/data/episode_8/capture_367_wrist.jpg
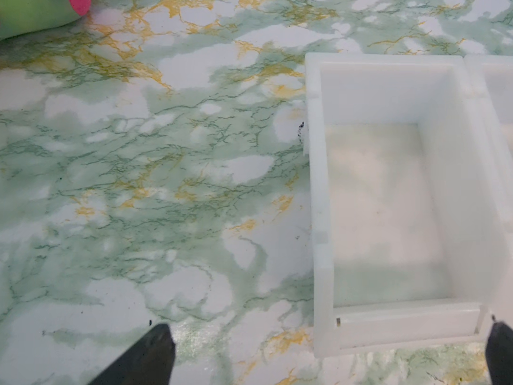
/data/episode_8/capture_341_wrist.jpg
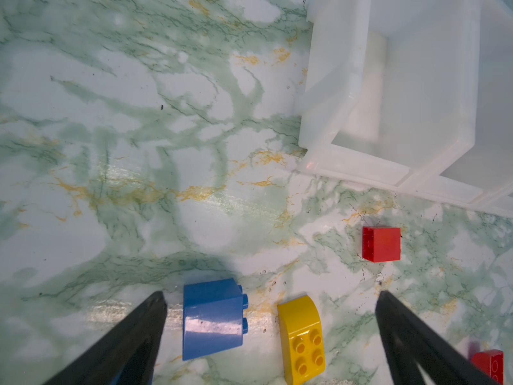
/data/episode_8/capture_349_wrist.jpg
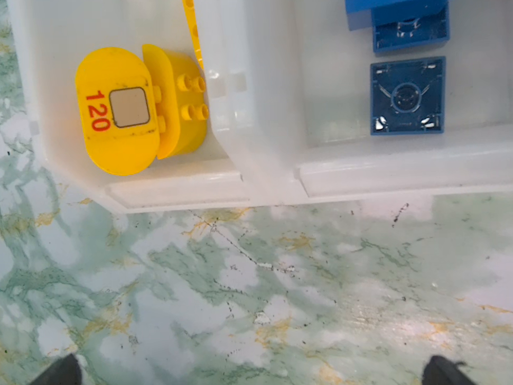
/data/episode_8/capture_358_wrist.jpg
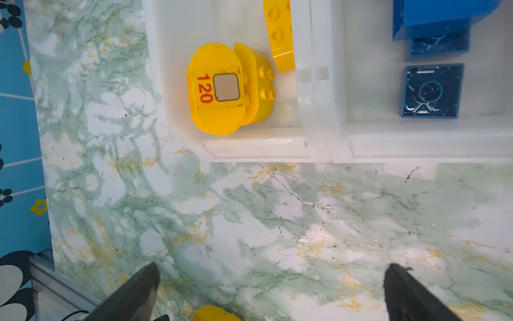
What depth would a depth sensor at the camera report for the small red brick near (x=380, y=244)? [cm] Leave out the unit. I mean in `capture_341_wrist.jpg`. 21.8
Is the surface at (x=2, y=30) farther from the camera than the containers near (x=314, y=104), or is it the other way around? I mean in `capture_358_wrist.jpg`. surface at (x=2, y=30)
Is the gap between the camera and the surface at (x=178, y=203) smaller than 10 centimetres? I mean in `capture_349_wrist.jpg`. No.
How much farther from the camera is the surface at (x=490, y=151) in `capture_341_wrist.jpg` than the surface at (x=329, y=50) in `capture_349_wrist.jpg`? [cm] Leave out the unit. 3.1
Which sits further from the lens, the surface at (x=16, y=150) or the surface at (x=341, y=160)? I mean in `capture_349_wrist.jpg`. surface at (x=16, y=150)
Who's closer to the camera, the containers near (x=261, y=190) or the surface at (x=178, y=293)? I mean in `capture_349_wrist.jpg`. containers near (x=261, y=190)
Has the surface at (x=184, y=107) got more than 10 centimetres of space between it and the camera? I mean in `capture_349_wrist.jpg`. Yes.
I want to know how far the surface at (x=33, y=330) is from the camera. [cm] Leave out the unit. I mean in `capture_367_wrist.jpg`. 25.8
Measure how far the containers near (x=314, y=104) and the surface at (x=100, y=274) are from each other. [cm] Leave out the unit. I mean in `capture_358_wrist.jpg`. 45.8
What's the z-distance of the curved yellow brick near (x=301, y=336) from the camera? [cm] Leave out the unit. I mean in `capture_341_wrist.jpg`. 18.6
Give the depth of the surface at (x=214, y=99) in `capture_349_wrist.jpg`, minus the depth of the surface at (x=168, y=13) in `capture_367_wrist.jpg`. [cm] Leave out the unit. -20.5
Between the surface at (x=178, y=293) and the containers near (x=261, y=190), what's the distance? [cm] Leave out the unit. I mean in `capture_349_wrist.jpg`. 12.9
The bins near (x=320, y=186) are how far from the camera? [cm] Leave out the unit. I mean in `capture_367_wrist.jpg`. 18.5
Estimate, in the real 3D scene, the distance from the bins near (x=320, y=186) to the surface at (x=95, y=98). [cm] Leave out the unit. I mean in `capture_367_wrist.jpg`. 23.4
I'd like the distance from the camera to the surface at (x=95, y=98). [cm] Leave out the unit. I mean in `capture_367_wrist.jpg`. 31.8
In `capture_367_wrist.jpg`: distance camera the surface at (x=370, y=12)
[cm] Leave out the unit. 33.1
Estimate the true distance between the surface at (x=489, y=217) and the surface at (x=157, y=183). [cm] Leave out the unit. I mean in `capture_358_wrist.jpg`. 33.2
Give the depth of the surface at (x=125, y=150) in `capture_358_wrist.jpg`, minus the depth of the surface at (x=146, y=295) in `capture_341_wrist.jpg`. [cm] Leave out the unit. 16.2
